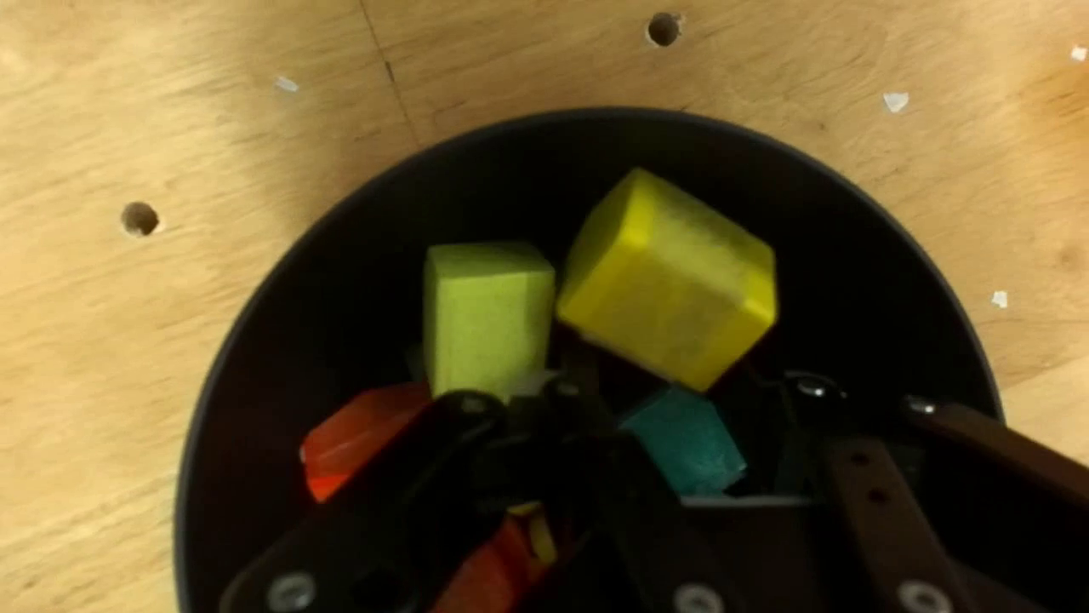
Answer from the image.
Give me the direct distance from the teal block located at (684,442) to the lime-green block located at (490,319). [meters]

0.060 meters

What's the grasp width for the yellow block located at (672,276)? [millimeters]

49 millimeters

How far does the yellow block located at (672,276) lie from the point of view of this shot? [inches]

5.3 inches

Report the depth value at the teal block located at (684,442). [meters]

0.160 meters

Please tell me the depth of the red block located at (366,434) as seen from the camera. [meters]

0.151 meters

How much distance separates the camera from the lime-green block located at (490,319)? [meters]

0.146 meters

